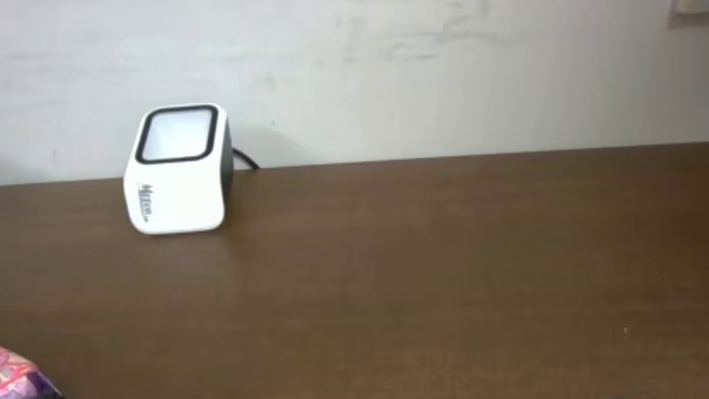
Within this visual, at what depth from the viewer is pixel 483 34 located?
578 mm

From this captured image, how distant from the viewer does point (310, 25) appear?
57.0cm

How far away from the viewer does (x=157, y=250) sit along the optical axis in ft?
1.580

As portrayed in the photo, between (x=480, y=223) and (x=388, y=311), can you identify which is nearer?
(x=388, y=311)

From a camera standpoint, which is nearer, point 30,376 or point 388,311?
point 30,376

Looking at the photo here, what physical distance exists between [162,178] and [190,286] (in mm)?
112

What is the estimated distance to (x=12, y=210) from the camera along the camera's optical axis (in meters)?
0.575

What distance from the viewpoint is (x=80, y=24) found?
56.2 centimetres

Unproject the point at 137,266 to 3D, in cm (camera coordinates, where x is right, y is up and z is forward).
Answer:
(-18.8, -5.9, 45.7)

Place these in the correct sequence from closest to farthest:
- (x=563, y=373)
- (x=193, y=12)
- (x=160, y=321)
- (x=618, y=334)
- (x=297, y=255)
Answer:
1. (x=563, y=373)
2. (x=618, y=334)
3. (x=160, y=321)
4. (x=297, y=255)
5. (x=193, y=12)

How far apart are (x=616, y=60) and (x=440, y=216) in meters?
0.272

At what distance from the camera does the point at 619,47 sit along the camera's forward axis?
587 millimetres

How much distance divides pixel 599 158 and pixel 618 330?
0.295m

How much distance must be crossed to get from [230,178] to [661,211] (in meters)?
0.406

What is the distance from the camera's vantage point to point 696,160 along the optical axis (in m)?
0.591

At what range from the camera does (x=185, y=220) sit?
19.51 inches

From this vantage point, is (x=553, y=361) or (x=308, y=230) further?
(x=308, y=230)

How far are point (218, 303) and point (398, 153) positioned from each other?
30.8cm

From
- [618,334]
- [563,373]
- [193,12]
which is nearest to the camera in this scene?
[563,373]

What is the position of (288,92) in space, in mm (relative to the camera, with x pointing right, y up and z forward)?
(-73, 118, 600)

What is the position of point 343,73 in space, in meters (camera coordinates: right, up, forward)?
(-0.013, 0.135, 0.593)

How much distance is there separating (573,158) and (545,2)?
0.168 m

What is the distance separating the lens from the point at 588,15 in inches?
22.51
